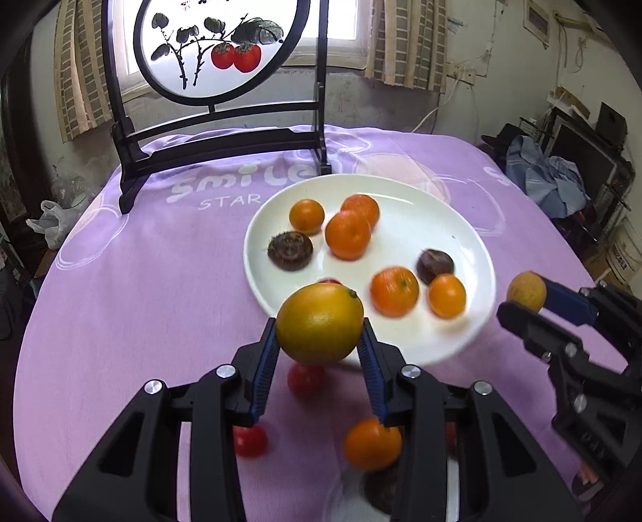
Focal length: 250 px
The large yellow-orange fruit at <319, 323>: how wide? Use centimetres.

3.7cm

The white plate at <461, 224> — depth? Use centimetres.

26.3cm

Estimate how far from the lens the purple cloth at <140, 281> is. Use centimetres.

22.1cm

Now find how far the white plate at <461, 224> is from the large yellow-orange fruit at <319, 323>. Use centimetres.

25.3cm

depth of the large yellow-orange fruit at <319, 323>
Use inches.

3.7in

